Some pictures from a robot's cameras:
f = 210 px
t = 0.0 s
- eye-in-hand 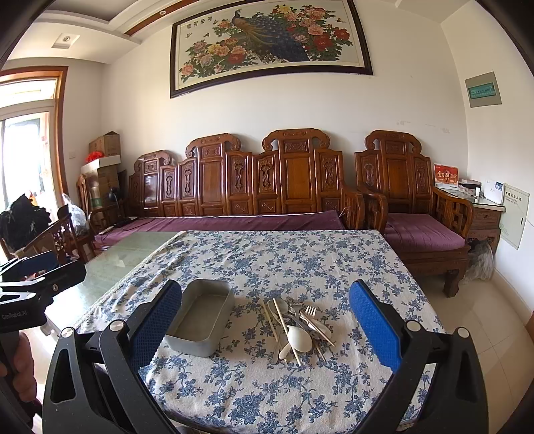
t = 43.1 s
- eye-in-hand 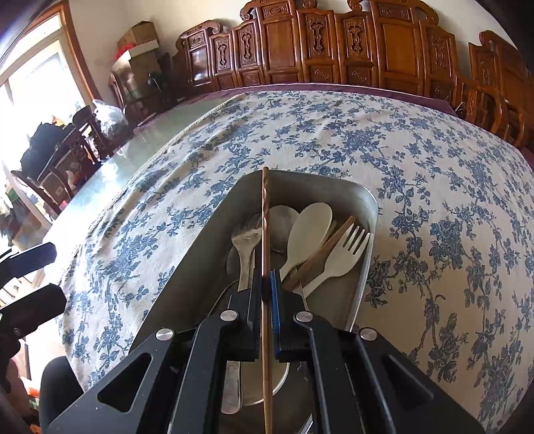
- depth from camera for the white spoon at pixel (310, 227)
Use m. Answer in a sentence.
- That's 0.175 m.
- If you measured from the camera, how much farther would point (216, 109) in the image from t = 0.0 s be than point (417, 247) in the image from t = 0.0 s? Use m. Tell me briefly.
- Approximately 0.666 m.
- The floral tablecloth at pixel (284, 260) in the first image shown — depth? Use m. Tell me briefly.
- About 0.696 m.
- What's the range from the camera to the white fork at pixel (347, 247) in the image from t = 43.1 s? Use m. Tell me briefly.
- Approximately 0.164 m.
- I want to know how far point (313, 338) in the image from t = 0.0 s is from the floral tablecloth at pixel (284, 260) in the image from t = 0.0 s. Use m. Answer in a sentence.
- They're about 0.341 m apart.
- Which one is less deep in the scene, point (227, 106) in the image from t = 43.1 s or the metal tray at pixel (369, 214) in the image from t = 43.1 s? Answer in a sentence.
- The metal tray at pixel (369, 214) in the image from t = 43.1 s is closer.
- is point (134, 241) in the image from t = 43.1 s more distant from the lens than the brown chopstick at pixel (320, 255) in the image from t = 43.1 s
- Yes
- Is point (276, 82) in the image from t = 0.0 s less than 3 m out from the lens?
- Yes
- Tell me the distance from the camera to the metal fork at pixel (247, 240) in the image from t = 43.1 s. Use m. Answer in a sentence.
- I'd estimate 0.165 m.
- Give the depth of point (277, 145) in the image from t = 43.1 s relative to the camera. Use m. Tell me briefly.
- Around 0.309 m.
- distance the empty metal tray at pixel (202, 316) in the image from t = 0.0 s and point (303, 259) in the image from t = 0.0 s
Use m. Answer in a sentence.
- They're about 0.383 m apart.
